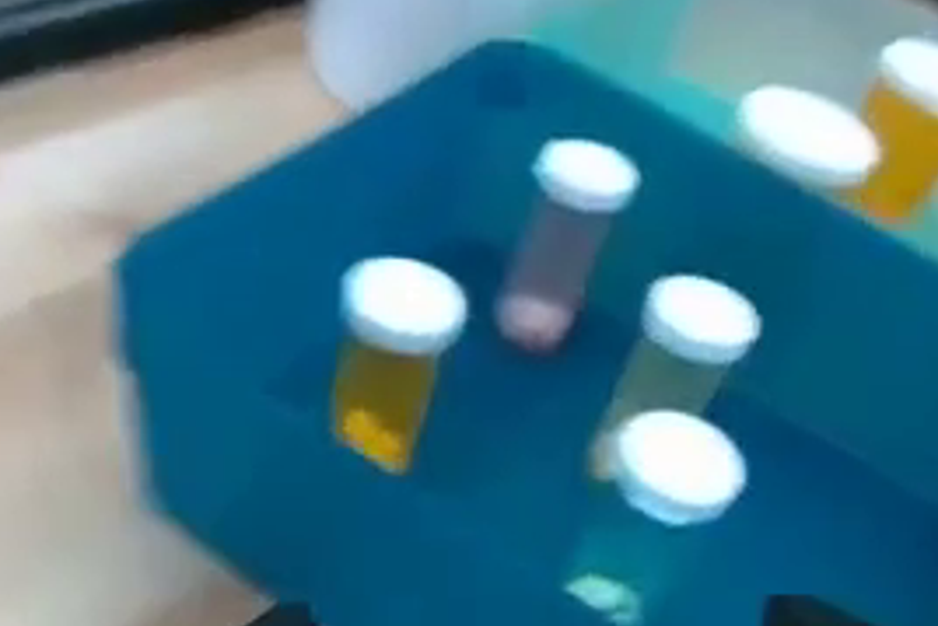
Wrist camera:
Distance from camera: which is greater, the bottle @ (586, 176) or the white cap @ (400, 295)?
the bottle
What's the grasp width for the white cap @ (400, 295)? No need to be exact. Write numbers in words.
twenty-eight millimetres
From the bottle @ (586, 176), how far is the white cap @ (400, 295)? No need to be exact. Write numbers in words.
eighty-seven millimetres
